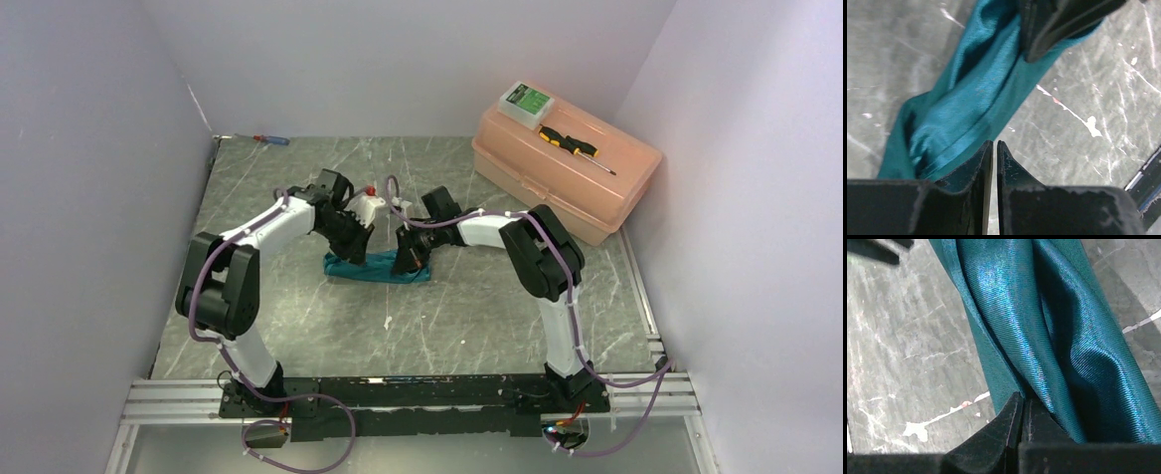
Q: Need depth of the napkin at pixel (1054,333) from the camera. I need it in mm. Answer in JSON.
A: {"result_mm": 131}
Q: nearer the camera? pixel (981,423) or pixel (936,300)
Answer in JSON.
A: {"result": "pixel (981,423)"}
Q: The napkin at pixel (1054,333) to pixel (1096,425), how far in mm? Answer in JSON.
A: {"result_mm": 41}
